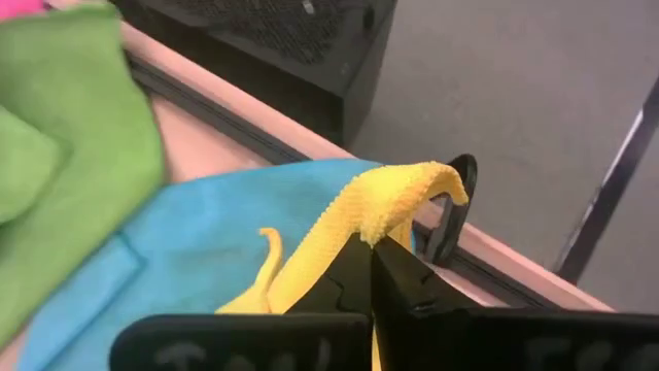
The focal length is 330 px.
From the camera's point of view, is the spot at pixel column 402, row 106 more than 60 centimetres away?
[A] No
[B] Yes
B
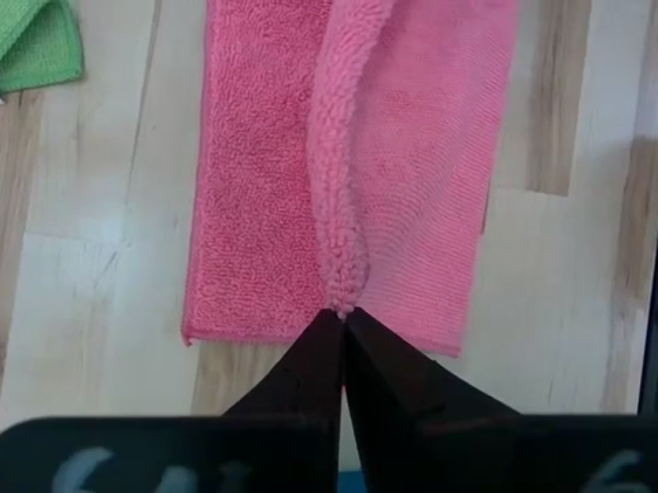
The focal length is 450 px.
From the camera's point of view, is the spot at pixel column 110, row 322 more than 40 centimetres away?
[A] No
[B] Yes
A
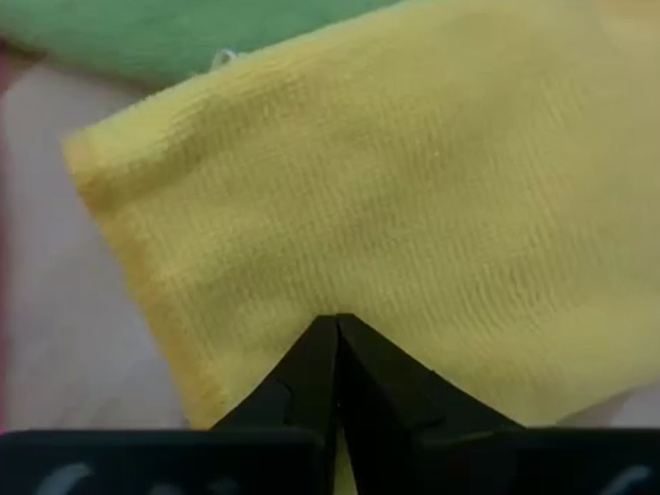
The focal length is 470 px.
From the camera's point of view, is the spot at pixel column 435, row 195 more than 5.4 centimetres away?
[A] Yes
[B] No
A
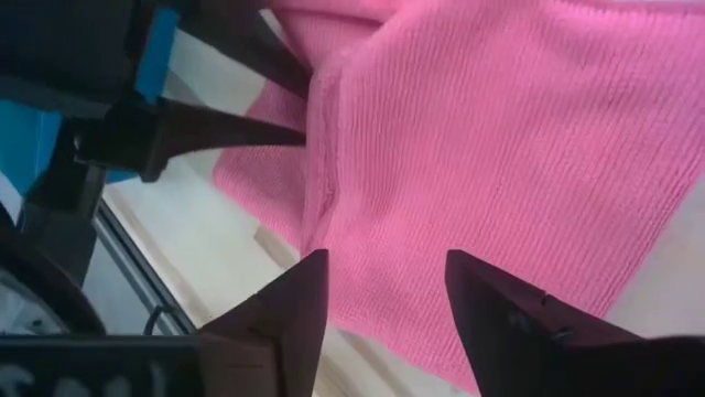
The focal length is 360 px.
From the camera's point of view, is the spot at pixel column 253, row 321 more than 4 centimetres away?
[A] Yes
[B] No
A
